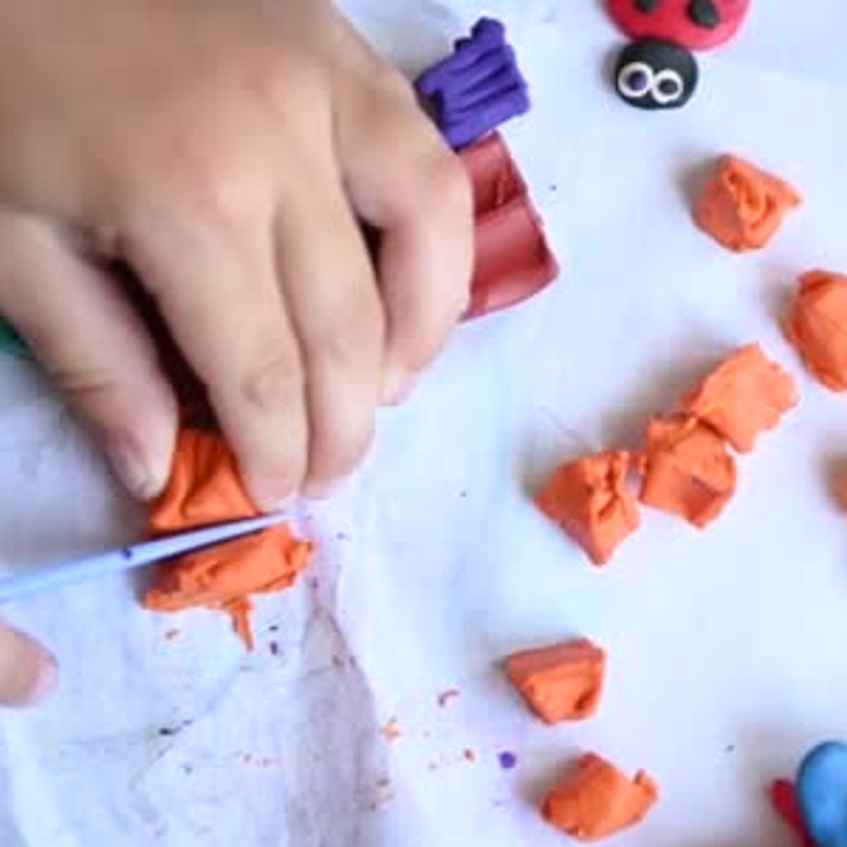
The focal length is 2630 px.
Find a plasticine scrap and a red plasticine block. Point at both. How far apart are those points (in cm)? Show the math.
Plasticine scrap: pixel (224, 560), depth ≈ 45.0 cm
Red plasticine block: pixel (503, 232), depth ≈ 46.4 cm
Gap in the image plane ≈ 7.4 cm
Depth gap = 46.4 - 45.0 = 1.4 cm
Distance = sqrt(gap in the image plane^2 + depth gap^2) = sqrt(7.4^2 + 1.4^2) = 7.5 cm
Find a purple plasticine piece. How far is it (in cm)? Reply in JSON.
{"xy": [475, 86], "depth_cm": 46.8}
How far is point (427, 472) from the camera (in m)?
0.464
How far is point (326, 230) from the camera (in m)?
0.432
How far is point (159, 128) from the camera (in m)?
0.423
